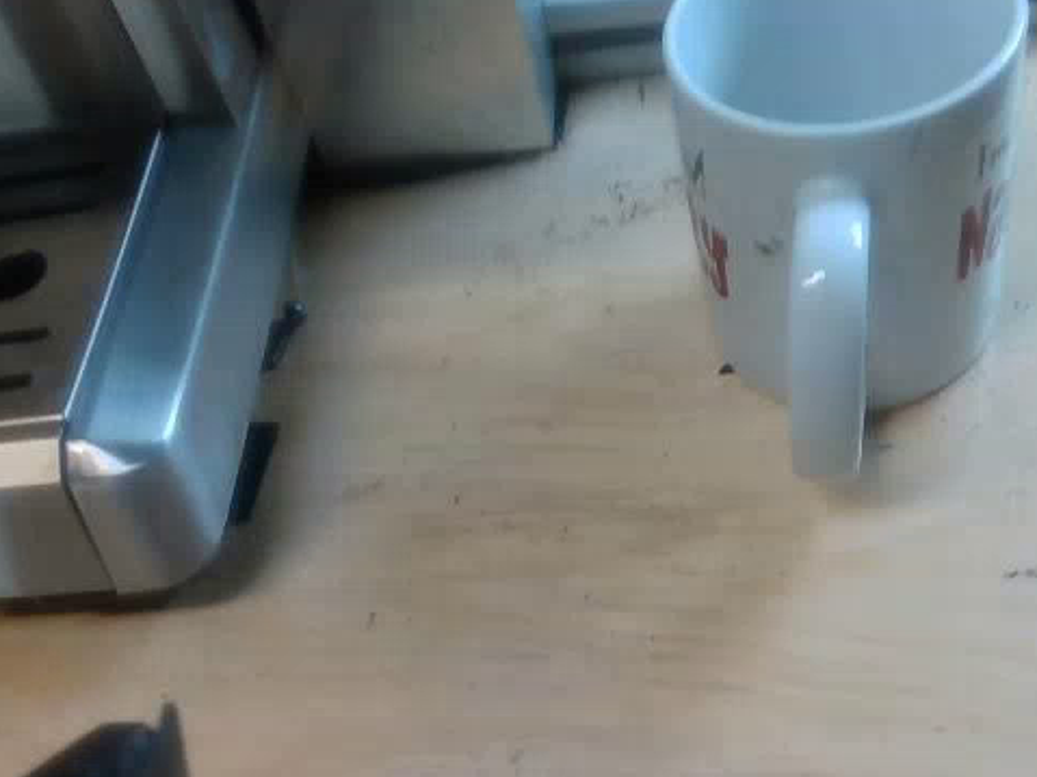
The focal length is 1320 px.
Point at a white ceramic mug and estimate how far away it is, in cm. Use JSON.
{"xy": [789, 178], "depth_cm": 28.8}
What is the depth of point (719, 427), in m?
0.359
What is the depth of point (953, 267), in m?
0.316
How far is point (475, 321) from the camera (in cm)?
39.7
